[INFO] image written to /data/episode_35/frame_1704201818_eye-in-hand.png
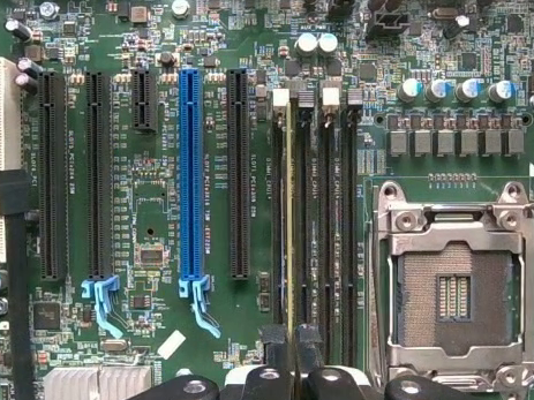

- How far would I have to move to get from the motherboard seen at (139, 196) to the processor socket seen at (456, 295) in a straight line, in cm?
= 14.8
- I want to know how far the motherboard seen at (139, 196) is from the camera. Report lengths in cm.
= 20.2
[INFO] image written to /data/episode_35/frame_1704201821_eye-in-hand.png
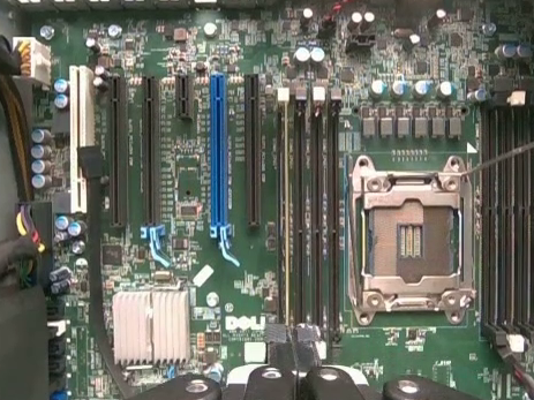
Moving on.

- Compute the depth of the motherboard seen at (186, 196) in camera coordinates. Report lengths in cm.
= 27.8
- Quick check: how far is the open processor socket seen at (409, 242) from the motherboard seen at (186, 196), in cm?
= 13.9
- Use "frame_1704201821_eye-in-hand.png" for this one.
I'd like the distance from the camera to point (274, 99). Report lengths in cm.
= 27.6
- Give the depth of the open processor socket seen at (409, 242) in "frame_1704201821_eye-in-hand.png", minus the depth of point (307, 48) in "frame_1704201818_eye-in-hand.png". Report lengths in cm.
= 8.3
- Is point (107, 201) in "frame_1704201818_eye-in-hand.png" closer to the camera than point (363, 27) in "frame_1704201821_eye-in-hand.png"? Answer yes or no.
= yes
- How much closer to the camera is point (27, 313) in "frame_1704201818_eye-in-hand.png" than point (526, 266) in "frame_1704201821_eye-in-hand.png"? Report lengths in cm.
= 7.8
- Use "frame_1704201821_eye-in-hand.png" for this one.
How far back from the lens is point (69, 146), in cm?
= 27.7
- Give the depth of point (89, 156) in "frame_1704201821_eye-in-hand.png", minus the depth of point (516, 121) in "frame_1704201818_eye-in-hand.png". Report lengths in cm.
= 5.3
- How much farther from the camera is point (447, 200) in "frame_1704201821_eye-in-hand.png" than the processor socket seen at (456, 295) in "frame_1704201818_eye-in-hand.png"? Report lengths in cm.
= 6.8
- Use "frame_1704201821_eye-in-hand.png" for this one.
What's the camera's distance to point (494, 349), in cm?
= 27.9
